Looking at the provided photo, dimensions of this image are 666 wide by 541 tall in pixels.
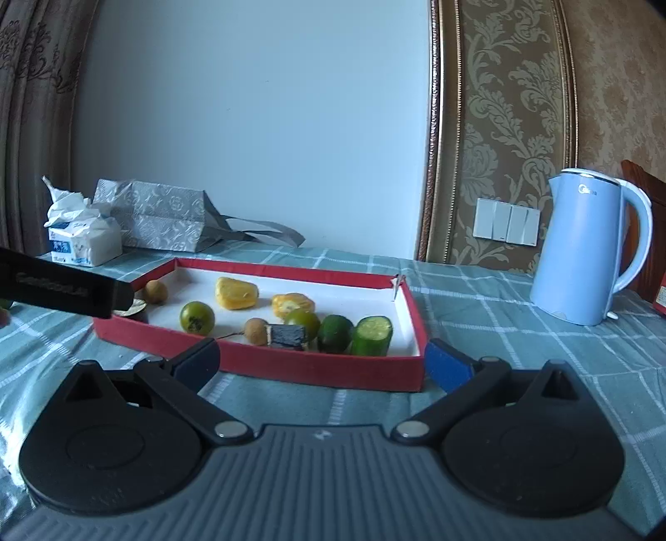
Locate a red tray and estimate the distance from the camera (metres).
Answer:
[316, 368], 0.222 metres

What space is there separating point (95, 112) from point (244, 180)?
0.710m

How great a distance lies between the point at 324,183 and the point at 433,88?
35.5 centimetres

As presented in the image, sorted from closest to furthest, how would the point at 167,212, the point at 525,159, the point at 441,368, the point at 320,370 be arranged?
the point at 441,368, the point at 320,370, the point at 167,212, the point at 525,159

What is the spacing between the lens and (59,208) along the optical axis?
0.410m

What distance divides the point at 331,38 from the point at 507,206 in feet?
1.993

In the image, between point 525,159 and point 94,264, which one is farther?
point 525,159

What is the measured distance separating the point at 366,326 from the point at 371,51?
711 mm

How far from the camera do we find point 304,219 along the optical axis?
79.4 centimetres

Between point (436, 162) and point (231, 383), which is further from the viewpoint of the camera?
point (436, 162)

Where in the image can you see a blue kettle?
[590,246]

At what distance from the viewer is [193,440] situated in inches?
1.98

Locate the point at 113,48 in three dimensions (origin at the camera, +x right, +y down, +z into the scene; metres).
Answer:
(-0.776, -0.809, 0.744)

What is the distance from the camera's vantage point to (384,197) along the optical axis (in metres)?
0.739

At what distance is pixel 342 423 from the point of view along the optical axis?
0.195 metres

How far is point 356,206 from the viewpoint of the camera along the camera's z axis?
0.759 meters

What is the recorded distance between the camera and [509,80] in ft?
1.753

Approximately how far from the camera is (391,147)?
70.3 cm

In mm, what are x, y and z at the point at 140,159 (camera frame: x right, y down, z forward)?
(-581, -340, 836)
